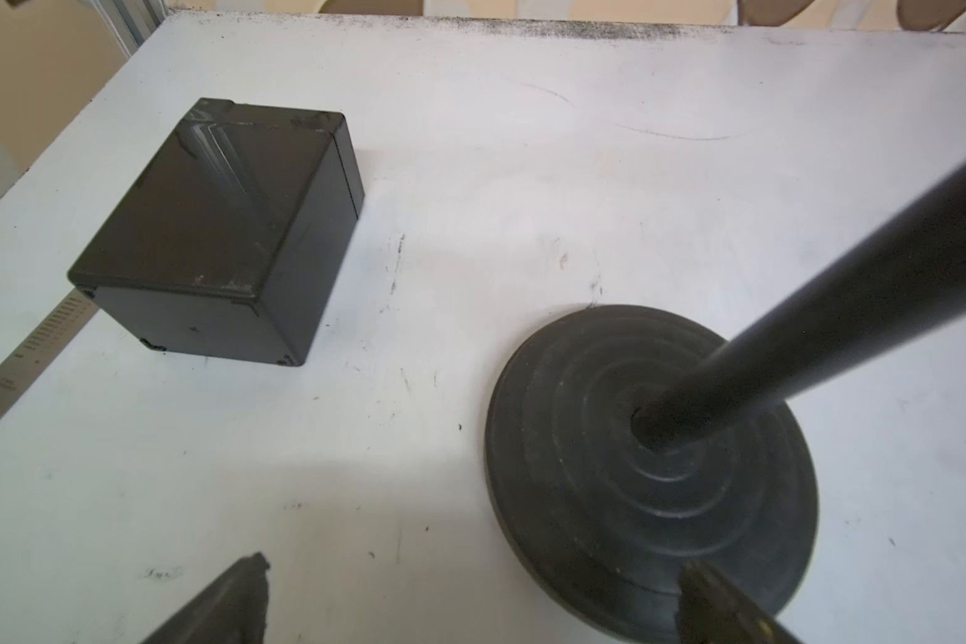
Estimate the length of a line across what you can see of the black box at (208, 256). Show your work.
Real size: about 10.9 cm
Edge pixels: (173, 352), (265, 106)
Apparent size = sqrt((265 - 173)^2 + (352 - 106)^2) = 263 px
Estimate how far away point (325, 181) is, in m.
0.176
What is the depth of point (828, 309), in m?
0.071
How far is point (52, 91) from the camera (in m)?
0.276
